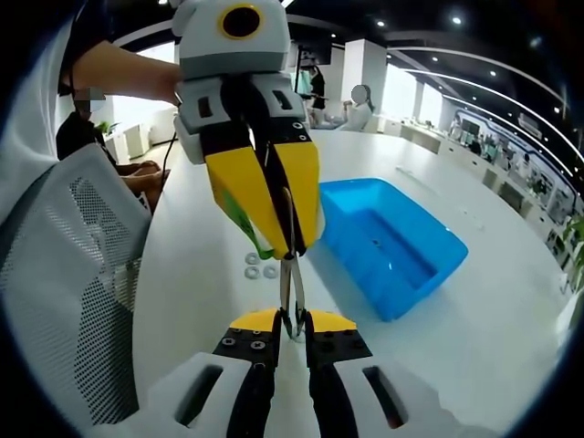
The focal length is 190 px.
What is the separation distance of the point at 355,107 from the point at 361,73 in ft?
7.537

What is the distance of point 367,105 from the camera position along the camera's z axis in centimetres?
176.2

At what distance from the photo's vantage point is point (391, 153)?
0.603 metres

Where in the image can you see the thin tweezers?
(290, 274)

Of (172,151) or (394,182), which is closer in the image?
(394,182)

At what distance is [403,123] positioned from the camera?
2453 mm

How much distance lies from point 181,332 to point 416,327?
20.9 centimetres

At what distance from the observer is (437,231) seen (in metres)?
0.181

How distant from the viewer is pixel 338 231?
7.55 inches

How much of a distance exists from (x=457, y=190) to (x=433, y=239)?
419mm

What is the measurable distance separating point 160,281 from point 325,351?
0.176m

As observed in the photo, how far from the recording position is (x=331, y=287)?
0.173 metres

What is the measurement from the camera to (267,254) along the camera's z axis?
76 millimetres

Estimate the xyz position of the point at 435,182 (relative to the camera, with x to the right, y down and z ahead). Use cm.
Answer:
(40.2, -11.4, 43.2)

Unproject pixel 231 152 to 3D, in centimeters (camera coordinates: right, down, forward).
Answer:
(-2.6, -3.0, 7.4)

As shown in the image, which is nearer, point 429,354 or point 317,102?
point 429,354

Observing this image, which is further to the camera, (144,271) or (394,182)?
(394,182)

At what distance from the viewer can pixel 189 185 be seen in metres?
0.319
